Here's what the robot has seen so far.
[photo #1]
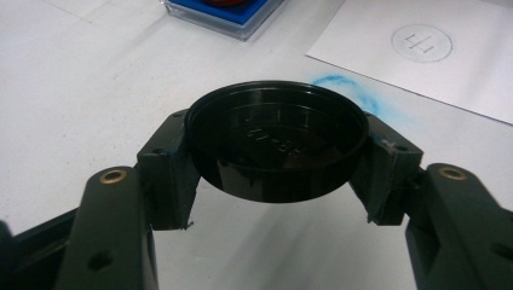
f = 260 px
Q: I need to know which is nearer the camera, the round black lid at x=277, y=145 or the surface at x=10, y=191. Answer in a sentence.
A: Looking at the round black lid at x=277, y=145 and the surface at x=10, y=191, what sits nearer the lens is the round black lid at x=277, y=145.
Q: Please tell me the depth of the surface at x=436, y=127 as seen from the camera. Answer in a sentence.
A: The z-distance from the camera to the surface at x=436, y=127 is 151 millimetres.
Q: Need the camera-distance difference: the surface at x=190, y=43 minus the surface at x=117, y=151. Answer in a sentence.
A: The distance from the camera to the surface at x=190, y=43 exceeds that to the surface at x=117, y=151 by 46 millimetres.
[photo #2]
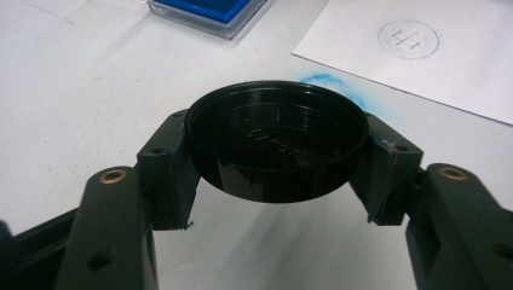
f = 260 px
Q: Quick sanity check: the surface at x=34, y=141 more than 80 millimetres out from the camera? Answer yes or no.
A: Yes.
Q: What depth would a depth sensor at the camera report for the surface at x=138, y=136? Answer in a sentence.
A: The distance from the camera to the surface at x=138, y=136 is 168 millimetres.
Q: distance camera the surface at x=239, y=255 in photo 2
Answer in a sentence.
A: The scene depth at the surface at x=239, y=255 in photo 2 is 127 millimetres.
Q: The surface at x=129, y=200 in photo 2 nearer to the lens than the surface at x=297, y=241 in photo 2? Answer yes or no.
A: Yes.
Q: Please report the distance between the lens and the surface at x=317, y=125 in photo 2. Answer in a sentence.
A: The range from the camera to the surface at x=317, y=125 in photo 2 is 105 millimetres.
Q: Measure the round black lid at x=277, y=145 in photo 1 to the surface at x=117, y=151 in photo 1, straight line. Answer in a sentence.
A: The round black lid at x=277, y=145 in photo 1 and the surface at x=117, y=151 in photo 1 sit about 117 millimetres from each other.
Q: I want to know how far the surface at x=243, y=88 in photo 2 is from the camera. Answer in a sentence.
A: Relative to the camera, the surface at x=243, y=88 in photo 2 sits at a depth of 107 millimetres.
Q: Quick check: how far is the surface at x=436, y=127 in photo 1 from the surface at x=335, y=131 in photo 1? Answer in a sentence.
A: The real-world distance between the surface at x=436, y=127 in photo 1 and the surface at x=335, y=131 in photo 1 is approximately 89 millimetres.
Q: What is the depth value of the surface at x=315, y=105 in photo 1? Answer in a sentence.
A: The surface at x=315, y=105 in photo 1 has a depth from the camera of 107 millimetres.
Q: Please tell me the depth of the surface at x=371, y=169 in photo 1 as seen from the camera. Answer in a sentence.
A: Along the camera's viewing axis, the surface at x=371, y=169 in photo 1 is 86 millimetres out.
